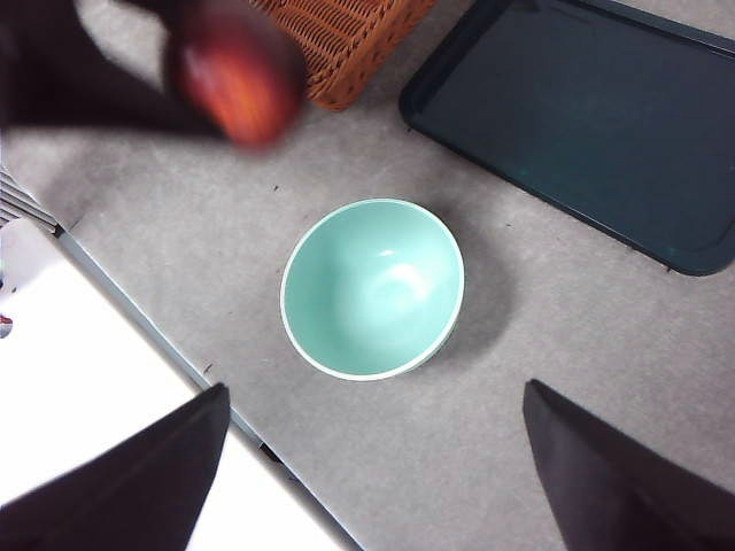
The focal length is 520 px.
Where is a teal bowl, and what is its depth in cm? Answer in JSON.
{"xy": [373, 281], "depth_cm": 38.3}
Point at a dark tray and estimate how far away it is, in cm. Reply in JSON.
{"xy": [595, 103], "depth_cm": 37.5}
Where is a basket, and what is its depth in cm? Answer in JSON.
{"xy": [358, 37], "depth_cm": 38.6}
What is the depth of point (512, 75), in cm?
40.5
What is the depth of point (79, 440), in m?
0.411
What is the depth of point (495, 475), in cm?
31.4
